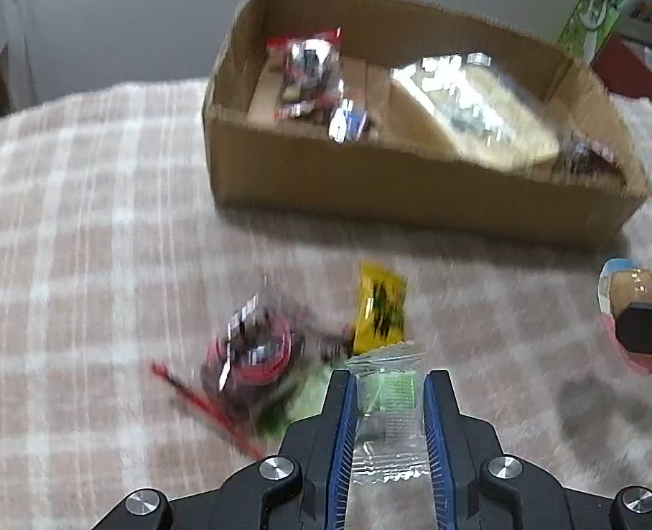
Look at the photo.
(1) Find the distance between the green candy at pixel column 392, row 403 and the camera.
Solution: 4.7 in.
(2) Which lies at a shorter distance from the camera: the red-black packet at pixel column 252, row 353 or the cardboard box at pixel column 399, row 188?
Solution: The red-black packet.
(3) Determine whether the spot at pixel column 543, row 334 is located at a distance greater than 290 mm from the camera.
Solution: No.
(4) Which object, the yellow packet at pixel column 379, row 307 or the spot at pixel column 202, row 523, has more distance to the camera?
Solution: The yellow packet at pixel column 379, row 307.
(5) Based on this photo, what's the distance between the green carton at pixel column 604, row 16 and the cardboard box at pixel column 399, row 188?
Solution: 32.9 in.
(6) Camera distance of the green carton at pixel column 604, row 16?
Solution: 26.2 in.
